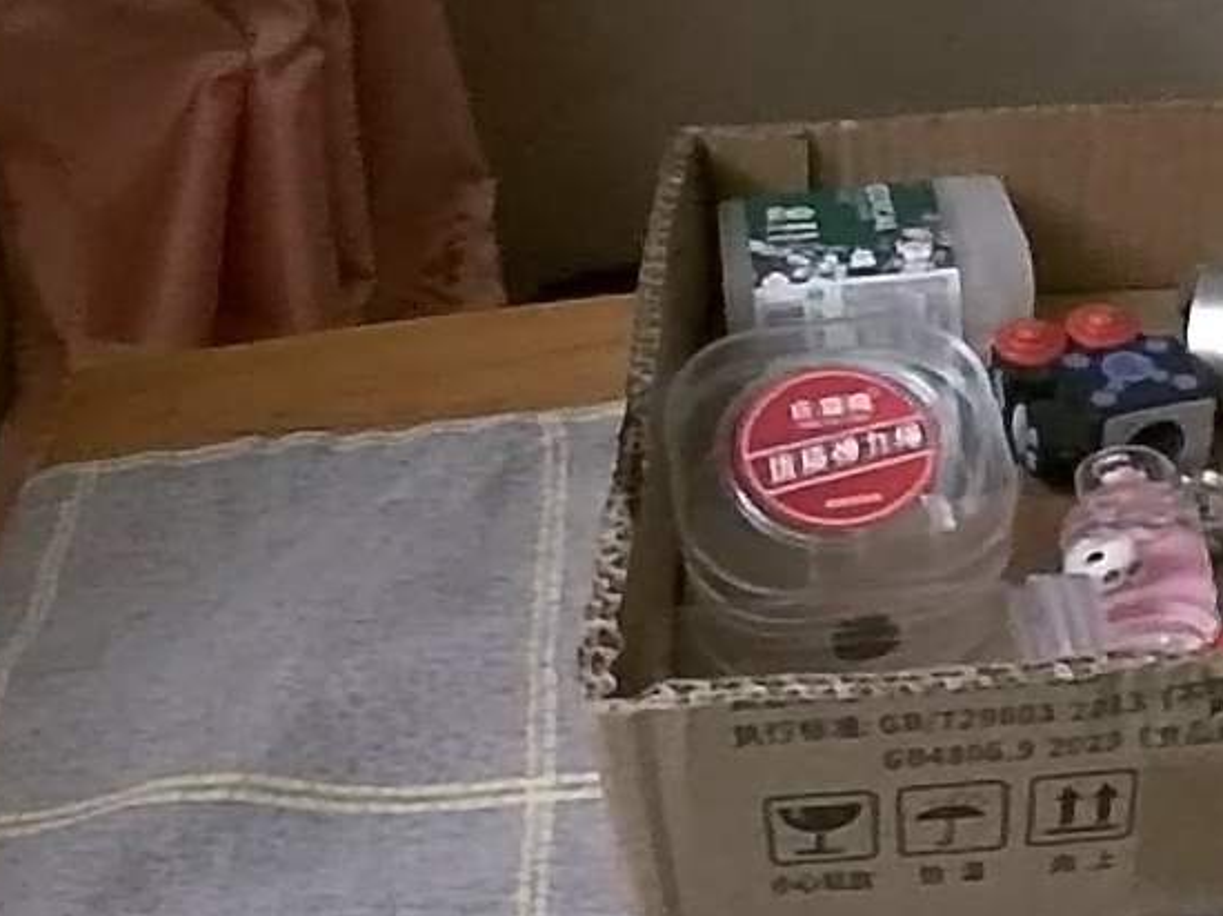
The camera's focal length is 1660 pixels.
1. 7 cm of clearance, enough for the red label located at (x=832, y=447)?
Yes.
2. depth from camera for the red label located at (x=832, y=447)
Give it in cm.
35.4
